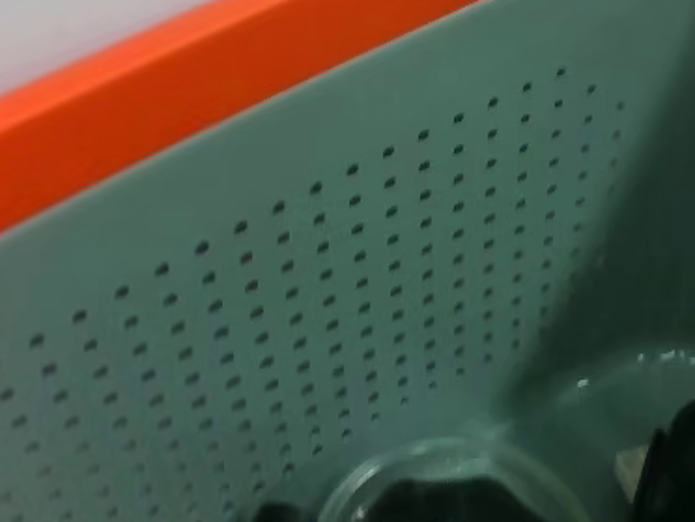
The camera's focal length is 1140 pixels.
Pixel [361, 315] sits 300 millimetres from the camera.
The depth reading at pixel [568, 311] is 359 millimetres.
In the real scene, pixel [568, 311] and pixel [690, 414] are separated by 68 millimetres, point to point.
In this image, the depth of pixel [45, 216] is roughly 220 millimetres.
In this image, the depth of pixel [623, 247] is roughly 349 millimetres.
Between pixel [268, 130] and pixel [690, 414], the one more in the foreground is pixel [268, 130].
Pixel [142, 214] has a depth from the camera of 234 millimetres.
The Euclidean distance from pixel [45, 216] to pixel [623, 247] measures 193 millimetres.
